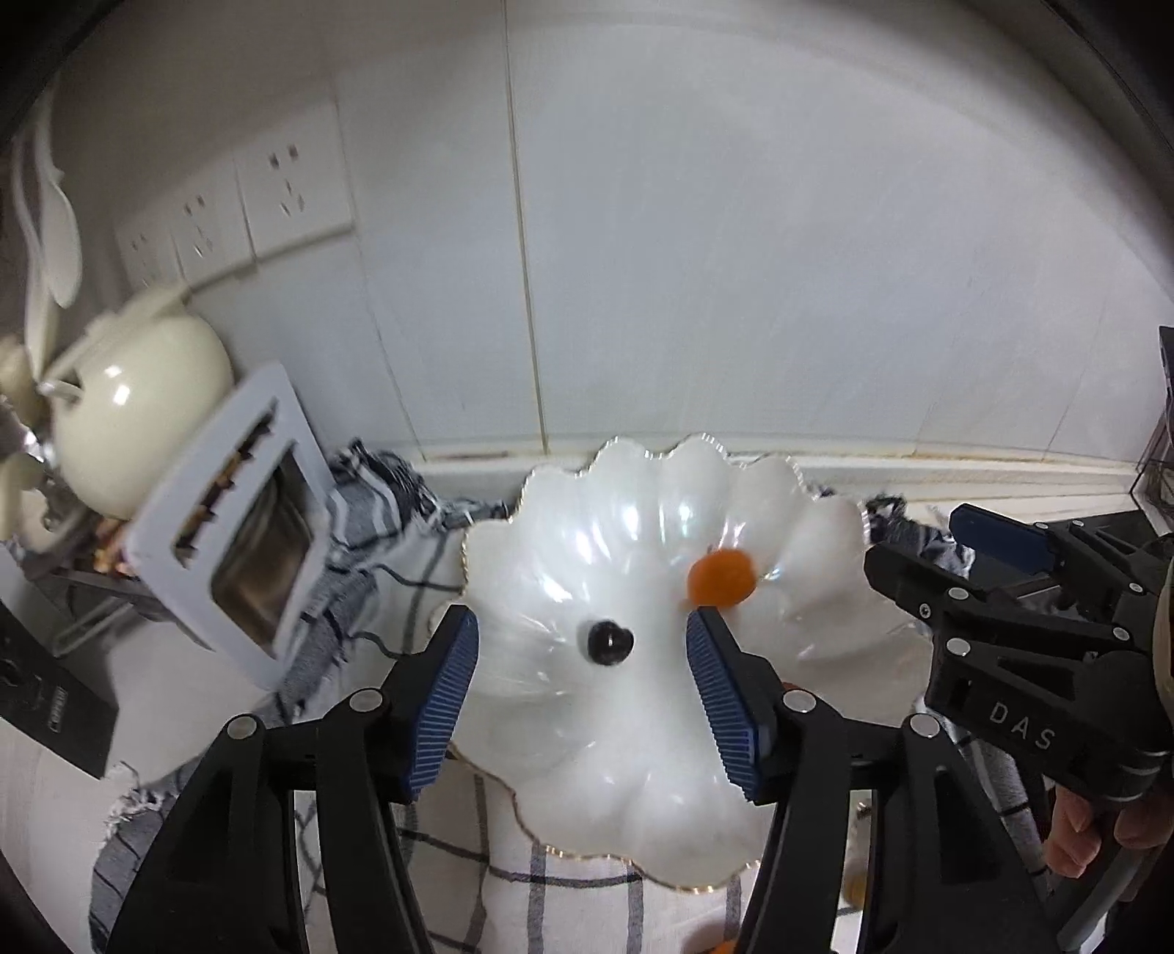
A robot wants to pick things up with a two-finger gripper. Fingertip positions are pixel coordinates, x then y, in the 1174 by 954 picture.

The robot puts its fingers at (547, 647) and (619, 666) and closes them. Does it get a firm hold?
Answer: No

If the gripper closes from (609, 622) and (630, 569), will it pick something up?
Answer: No

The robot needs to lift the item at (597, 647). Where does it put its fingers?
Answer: [[571, 651], [650, 648]]

